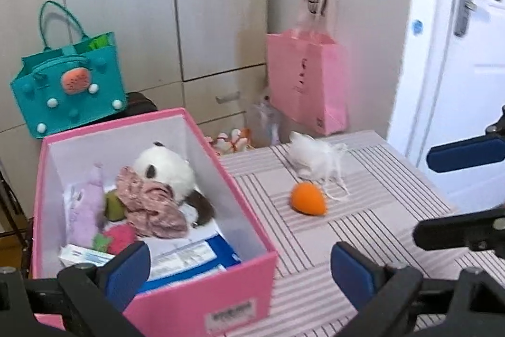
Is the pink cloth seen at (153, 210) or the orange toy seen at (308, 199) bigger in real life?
The pink cloth.
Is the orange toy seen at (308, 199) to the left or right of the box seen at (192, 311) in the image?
Right.
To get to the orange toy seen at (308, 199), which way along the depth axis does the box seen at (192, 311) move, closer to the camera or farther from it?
Farther.
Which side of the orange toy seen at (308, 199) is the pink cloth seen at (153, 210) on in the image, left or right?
Left.
